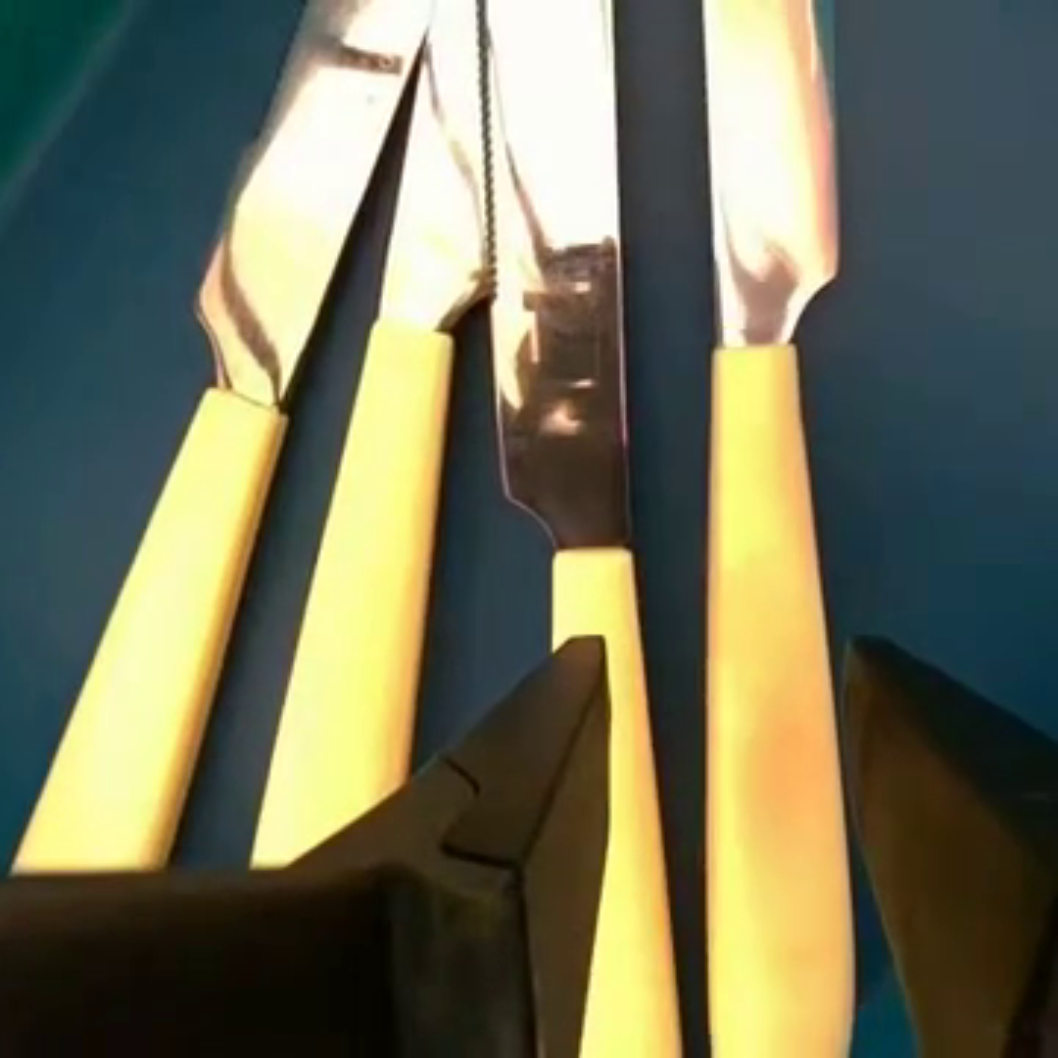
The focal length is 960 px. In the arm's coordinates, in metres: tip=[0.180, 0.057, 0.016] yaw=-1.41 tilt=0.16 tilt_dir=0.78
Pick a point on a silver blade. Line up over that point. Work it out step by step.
Silver blade: at (768, 89)
Going straight down, the gripper lands at: (734, 657)
Offset right in the picture ≈ 0.002 m
Offset up in the picture ≈ 0.069 m
Picture right, in the arm's axes = (cos(yaw), sin(yaw)) = (cos(-1.41), sin(-1.41)) = (0.160, -0.987)
Picture up, in the arm's axes = (-sin(yaw), cos(yaw)) = (0.987, 0.160)
Move = offset right × picture right + offset up × picture up = 0.002 × (0.160, -0.987) + 0.069 × (0.987, 0.160) = (0.068, 0.009) m
Goal = tip + move = (0.180, 0.057) + (0.068, 0.009) = (0.248, 0.066) m
Distance to move = √(0.068² + 0.009²) = 0.069 m
Lined up before the move (within 0.02 m)? 0.069 ≥ 0.02, so no
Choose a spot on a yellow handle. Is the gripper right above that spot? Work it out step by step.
Yellow handle: at (107, 809)
Going straight down, the gripper lands at: (734, 657)
Offset right in the picture ≈ -0.082 m
Offset up in the picture ≈ -0.022 m
Picture right, in the arm's axes = (cos(yaw), sin(yaw)) = (cos(-1.41), sin(-1.41)) = (0.160, -0.987)
Picture up, in the arm's axes = (-sin(yaw), cos(yaw)) = (0.987, 0.160)
Move = offset right × picture right + offset up × picture up = -0.082 × (0.160, -0.987) + (-0.022) × (0.987, 0.160) = (-0.035, 0.077) m
Goal = tip + move = (0.180, 0.057) + (-0.035, 0.077) = (0.145, 0.134) m
Distance to move = √((-0.035)² + 0.077²) = 0.085 m
Lined up (within 0.02 m)? 0.085 ≥ 0.02, so no
